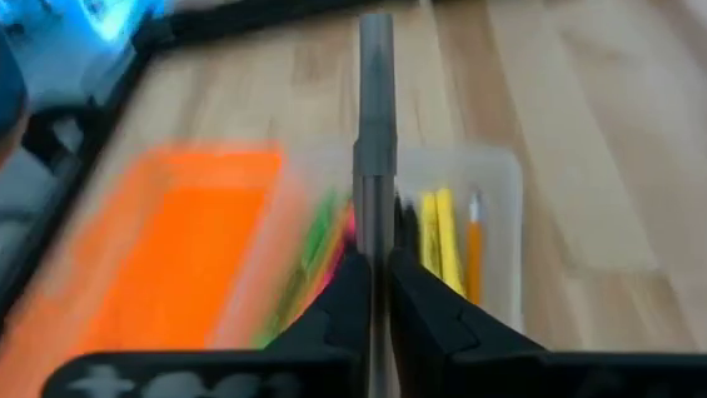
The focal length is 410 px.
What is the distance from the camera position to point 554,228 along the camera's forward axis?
220 mm

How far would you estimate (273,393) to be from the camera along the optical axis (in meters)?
0.035

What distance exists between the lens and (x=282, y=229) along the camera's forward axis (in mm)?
242

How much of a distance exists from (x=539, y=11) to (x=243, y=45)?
0.289m

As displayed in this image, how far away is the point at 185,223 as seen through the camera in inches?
11.27

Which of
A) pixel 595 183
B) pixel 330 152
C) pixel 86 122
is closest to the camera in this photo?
pixel 595 183

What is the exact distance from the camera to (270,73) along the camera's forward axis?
1.268ft

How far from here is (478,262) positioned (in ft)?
0.693

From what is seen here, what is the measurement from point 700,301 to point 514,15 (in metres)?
0.256

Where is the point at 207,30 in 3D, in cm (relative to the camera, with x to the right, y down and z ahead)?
(-16.1, -18.5, 44.2)

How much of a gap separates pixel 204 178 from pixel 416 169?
0.153 m

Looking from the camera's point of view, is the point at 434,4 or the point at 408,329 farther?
the point at 434,4

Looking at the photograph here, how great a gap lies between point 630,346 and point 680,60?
20.1cm

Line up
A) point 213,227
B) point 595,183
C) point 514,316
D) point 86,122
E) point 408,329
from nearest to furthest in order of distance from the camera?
point 408,329, point 514,316, point 595,183, point 213,227, point 86,122

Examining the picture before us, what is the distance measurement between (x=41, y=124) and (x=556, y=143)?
0.436 meters

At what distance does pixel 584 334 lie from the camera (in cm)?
18.6

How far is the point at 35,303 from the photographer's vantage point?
261 mm

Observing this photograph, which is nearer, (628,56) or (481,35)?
(628,56)

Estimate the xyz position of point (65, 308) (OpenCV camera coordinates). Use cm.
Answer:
(-18.1, 6.9, 24.8)

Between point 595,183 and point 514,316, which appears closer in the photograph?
point 514,316

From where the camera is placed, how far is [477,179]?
0.828 ft

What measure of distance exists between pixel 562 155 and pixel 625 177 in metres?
0.035

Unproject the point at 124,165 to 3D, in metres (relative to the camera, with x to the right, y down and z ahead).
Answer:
(-0.206, -0.030, 0.358)
